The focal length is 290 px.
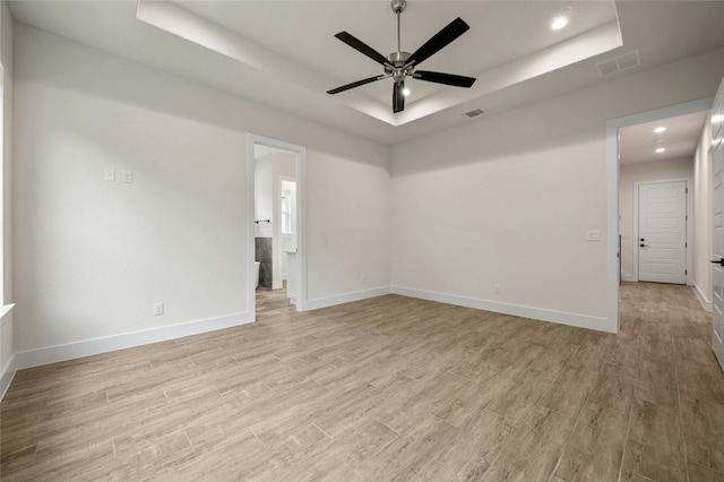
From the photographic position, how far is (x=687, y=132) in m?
5.14

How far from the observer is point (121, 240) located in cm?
297

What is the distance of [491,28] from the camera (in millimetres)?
2934

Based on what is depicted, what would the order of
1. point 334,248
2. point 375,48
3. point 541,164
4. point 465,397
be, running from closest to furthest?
point 465,397, point 375,48, point 541,164, point 334,248

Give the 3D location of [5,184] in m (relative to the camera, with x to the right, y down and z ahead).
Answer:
(-2.79, -0.44, 2.29)

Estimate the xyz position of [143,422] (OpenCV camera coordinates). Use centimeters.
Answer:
(-135, 112, 181)

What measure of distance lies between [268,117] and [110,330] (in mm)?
3098

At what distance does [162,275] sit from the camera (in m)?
3.21

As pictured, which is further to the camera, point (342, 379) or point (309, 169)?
point (309, 169)

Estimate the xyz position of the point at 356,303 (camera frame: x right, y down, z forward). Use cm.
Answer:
(-9, 107, 500)

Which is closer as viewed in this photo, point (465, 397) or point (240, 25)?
point (465, 397)

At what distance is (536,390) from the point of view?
7.15 ft

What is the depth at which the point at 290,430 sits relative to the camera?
173 centimetres

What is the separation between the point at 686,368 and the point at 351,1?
431cm

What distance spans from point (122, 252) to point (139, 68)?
6.33 feet

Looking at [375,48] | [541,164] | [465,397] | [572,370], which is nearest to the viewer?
[465,397]

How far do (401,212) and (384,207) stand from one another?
1.14 feet

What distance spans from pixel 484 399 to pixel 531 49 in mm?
3605

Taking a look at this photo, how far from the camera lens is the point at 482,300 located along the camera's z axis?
456 cm

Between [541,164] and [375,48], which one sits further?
[541,164]

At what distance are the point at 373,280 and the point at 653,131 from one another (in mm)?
5531

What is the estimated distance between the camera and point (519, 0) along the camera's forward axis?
2.57 metres

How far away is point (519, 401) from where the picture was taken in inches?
80.5
